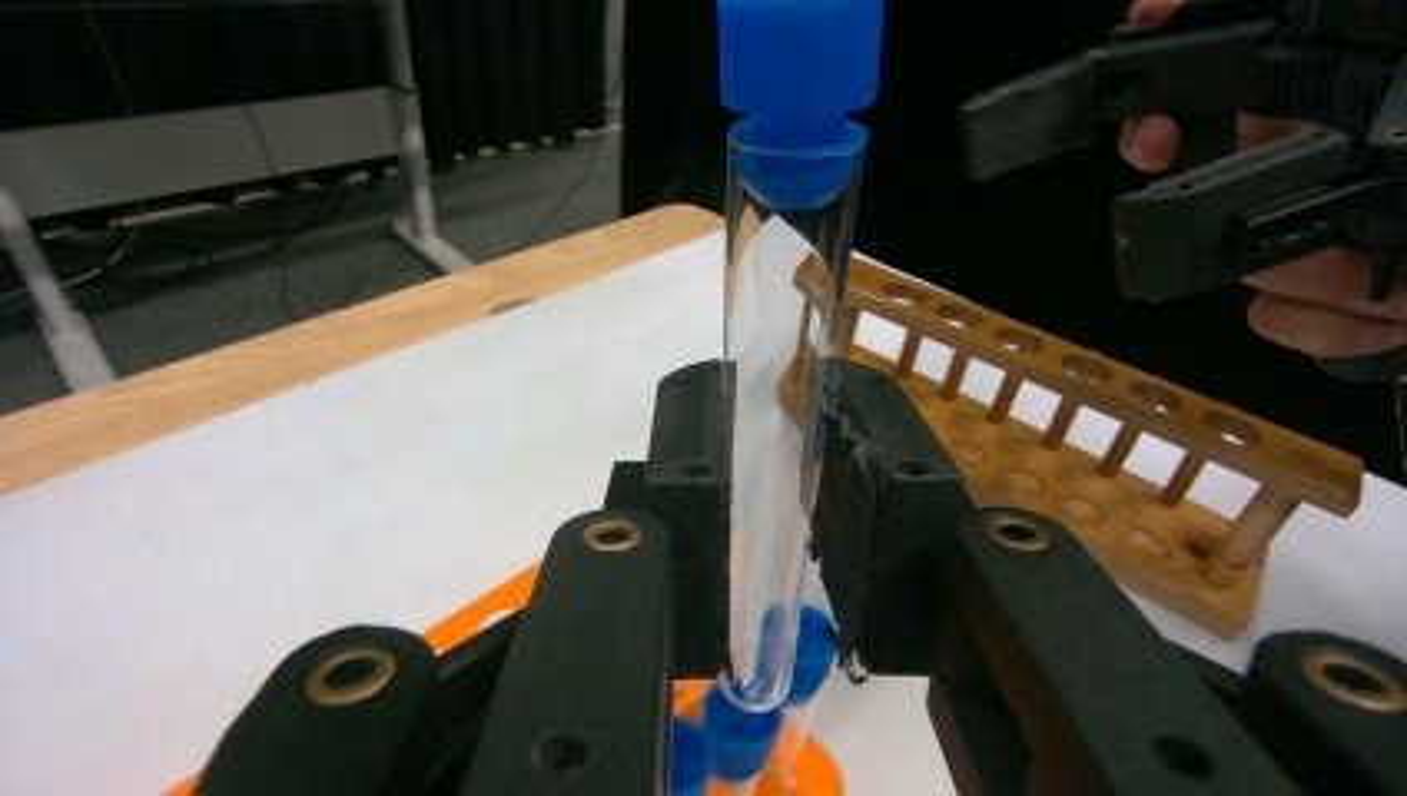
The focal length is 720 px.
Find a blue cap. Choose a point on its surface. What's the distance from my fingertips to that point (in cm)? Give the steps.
Where the fingertips would meet: pixel (765, 447), depth ~ 11.4 cm
Blue cap: pixel (741, 731), depth ~ 14.0 cm
Forward = object depth - fingertip depth = 14.0 - 11.4 = 2.6 cm
Right of the fingertips ~ -0.2 cm
Down from the fingertips ~ 5.7 cm
Total distance = sqrt(forward**2 + right**2 + down**2) = sqrt(2.6**2 + (-0.2)**2 + 5.7**2) = 6.3 cm
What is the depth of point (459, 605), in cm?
29.2
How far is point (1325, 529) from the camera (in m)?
0.377
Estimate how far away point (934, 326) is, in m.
0.341
